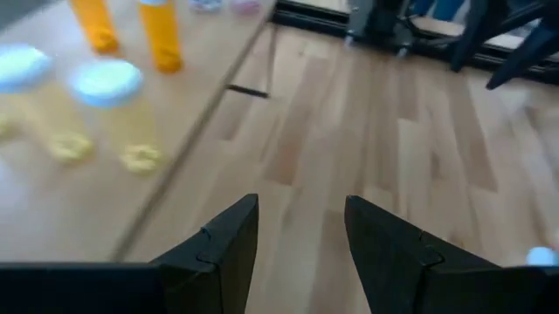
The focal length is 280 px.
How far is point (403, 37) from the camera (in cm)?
54.1
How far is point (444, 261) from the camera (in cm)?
6.0
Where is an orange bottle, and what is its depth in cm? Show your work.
Position in the image: (93, 12)
Edges: (83, 30), (109, 18)
Apparent size = sqrt((109 - 83)**2 + (30 - 18)**2) = 29 px
True size ~ 2.1 cm
Depth = focal length * true size / apparent size = 280 * 2.1 / 29 = 20.3 cm
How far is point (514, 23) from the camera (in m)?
0.472
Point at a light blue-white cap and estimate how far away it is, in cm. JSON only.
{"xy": [106, 81], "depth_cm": 12.3}
